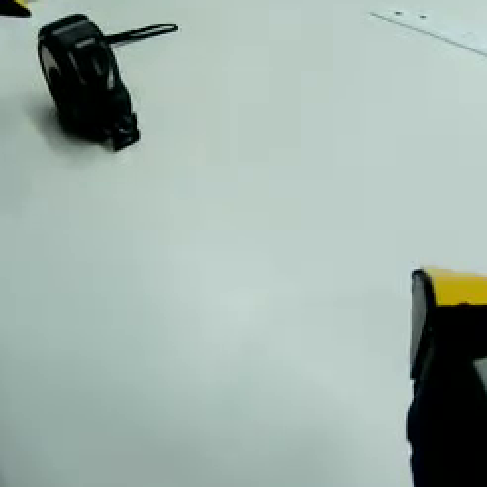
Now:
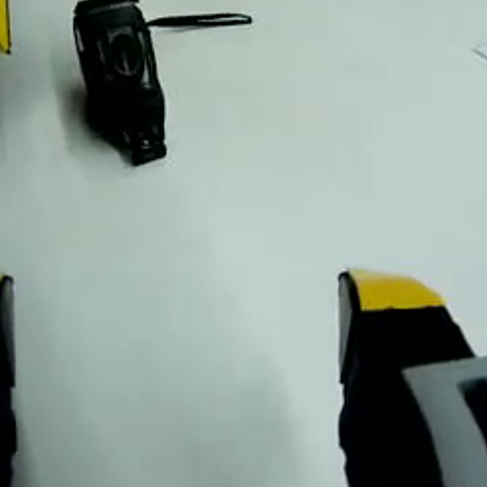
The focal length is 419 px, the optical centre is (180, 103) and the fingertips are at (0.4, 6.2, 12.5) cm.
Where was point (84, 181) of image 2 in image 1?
[72, 174]
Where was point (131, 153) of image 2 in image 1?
[111, 141]
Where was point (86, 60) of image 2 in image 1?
[54, 74]
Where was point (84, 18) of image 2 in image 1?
[50, 39]
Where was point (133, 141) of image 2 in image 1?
[112, 131]
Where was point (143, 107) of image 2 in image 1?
[112, 102]
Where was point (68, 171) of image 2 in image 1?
[59, 166]
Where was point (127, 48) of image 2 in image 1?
[95, 54]
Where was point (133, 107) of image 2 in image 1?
[104, 104]
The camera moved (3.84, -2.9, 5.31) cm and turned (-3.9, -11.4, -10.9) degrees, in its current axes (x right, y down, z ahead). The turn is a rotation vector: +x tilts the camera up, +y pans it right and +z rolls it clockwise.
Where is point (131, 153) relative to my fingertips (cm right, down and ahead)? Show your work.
Match in image 1: (111, 141)
Lens distortion: small
Corrected for the turn = (111, 141) rotated by (3.9, 11.4, 10.9) degrees = (191, 106)
Shift in x = 191 − 131 = 60 px
Pixels from centre = 191 − 180 = 11 px
Depth = (focal length × move right − pixels from centre × move ahead) / shift = (419 × 3.84 − 11 × 5.31) / 60 = (1608.96 − 58.41) / 60 = 1550.55 / 60 = 25.8 cm
Right of the camera = (x − centre x) × depth / focal length = (131 − 180) × 25.8 / 419 = -3.0 cm
Down from the camera = (y − centre y) × depth / focal length = (153 − 103) × 25.8 / 419 = 3.1 cm
Offset = (right, down, depth) − fingertips = (-3.0, 3.1, 25.8) − (0.4, 6.2, 12.5) = (-3.4, -3.1, 13.3) cm
Between the fingers? no
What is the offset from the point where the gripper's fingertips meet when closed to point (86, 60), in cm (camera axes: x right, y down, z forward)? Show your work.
Match in image 1: (54, 74)
Lens distortion: small
Corrected for the turn = (54, 74) rotated by (3.9, 11.4, 10.9) degrees = (150, 32)
Shift in x = 150 − 86 = 64 px
Pixels from centre = 150 − 180 = -30 px
Depth = (focal length × move right − pixels from centre × move ahead) / shift = (419 × 3.84 − (-30) × 5.31) / 64 = (1608.96 − (-159.3)) / 64 = 1768.26 / 64 = 27.6 cm
Right of the camera ≈ -6.4 cm
Down from the camera ≈ -2.9 cm
Offset = (right, down, depth) − fingertips = (-6.4, -2.9, 27.6) − (0.4, 6.2, 12.5) = (-6.8, -9.1, 15.1) cm
Between the fingers? no
